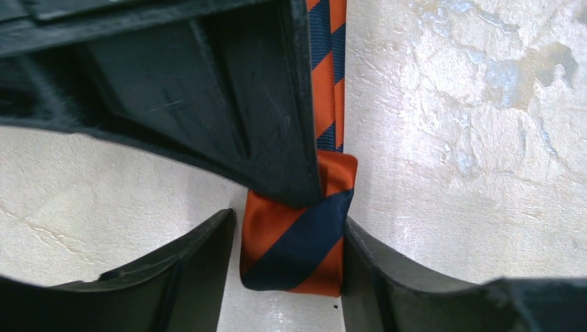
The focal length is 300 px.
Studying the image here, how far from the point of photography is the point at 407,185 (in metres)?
0.153

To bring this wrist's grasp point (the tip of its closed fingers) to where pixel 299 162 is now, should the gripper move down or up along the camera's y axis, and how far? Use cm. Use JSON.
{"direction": "up", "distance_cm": 2.6}

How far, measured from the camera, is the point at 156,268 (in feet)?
0.256

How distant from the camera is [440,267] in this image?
0.156 m

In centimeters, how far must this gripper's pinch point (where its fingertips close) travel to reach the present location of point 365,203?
4.3

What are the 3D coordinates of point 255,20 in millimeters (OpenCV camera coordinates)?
(-9, -33, 68)

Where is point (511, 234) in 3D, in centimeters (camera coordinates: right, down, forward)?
(11.2, 3.5, 15.5)

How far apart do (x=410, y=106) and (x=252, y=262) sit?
0.350 ft

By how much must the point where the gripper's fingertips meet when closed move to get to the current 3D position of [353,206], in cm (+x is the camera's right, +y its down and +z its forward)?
(3.6, -0.4, 0.6)

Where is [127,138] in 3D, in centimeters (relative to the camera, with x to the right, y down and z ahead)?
(-4.6, -0.8, 8.1)

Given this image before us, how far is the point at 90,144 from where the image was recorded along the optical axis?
0.151m

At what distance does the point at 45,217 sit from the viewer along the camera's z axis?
153mm

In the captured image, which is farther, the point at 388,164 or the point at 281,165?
the point at 388,164

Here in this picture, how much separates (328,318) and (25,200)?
16.9 cm

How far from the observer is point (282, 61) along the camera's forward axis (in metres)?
0.075

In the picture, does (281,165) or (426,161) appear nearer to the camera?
(281,165)

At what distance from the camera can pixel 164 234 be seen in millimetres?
154

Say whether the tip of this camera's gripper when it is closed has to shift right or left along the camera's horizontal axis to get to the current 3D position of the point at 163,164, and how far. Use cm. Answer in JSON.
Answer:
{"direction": "left", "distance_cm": 6.1}

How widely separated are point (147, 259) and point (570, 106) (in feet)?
0.664

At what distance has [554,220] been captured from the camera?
0.508 feet

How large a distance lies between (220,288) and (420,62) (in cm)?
14.1

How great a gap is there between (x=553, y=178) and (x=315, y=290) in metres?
0.137

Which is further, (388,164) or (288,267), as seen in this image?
(388,164)

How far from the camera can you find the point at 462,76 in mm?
150

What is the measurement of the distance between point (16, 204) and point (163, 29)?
6.01 inches
